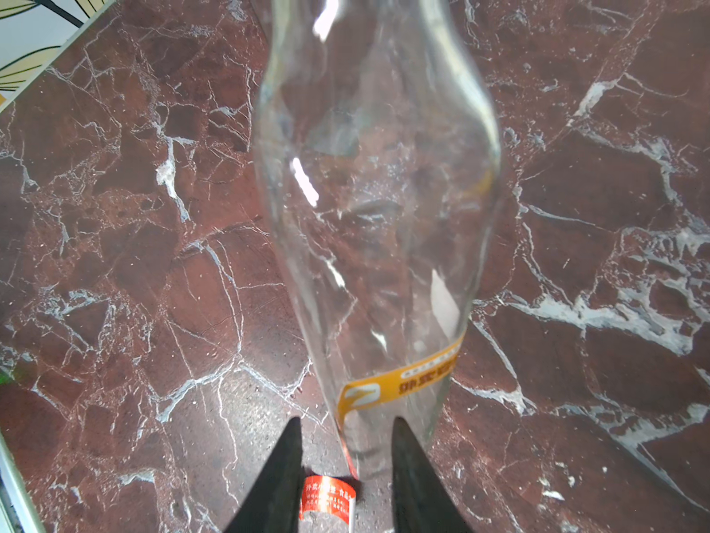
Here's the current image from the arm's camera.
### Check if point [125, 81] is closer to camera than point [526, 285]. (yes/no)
No

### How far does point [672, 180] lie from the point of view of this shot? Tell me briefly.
22.9 cm from the camera.

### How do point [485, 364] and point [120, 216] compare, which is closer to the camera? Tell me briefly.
The nearer one is point [485, 364].

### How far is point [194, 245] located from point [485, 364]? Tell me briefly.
It comes to 25.9 cm.

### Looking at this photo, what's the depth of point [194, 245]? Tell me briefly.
I'd say 26.7 cm.

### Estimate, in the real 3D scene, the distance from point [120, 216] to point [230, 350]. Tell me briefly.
Estimated: 17.1 cm.

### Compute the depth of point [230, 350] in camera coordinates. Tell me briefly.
The camera is 24.5 cm from point [230, 350].

